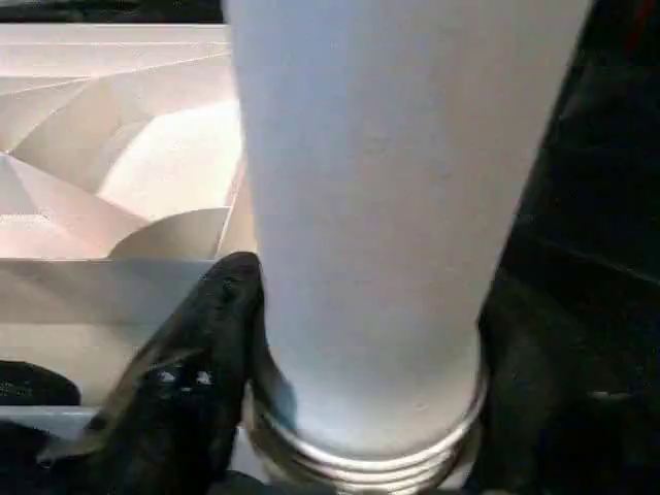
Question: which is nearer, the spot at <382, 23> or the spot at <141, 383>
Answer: the spot at <382, 23>

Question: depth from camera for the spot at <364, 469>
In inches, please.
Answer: 3.1 inches

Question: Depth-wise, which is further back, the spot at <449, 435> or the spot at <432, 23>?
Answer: the spot at <449, 435>

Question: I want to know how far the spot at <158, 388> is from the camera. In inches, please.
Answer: 2.5 inches

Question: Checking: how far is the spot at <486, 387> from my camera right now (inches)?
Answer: 3.1 inches

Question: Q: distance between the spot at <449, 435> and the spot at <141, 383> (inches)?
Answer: 2.2 inches

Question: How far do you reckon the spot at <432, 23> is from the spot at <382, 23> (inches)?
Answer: 0.2 inches

